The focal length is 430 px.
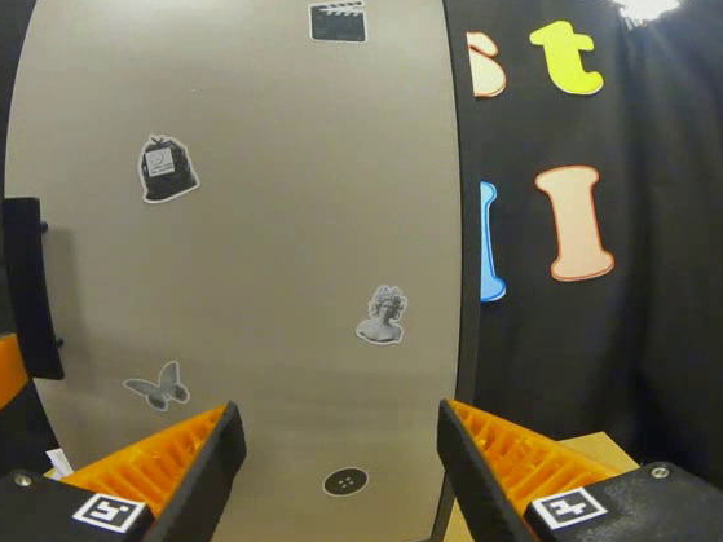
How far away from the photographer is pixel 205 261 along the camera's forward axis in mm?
269

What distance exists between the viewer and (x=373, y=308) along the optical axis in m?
0.311

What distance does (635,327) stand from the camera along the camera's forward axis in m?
0.847

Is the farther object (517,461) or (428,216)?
(428,216)

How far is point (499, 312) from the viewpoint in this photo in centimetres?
86.1

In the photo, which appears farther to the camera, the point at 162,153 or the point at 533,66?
the point at 533,66

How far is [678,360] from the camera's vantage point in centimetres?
75.3

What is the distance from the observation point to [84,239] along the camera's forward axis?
23.8 centimetres

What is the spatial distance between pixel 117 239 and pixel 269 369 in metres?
0.152

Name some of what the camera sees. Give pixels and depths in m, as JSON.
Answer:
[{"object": "closed cabinet door", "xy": [233, 227], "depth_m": 0.270}, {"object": "dark handle", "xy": [26, 285], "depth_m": 0.210}]

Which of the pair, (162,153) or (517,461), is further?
(162,153)

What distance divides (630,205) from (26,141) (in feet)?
3.627

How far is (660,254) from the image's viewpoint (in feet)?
2.673

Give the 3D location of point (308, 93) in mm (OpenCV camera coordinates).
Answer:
(-37, -142, 268)

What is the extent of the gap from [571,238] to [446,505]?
0.715m

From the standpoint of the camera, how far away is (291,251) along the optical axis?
285 millimetres

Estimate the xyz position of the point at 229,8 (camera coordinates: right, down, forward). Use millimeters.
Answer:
(-97, -218, 236)

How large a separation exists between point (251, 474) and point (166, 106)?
1.112ft
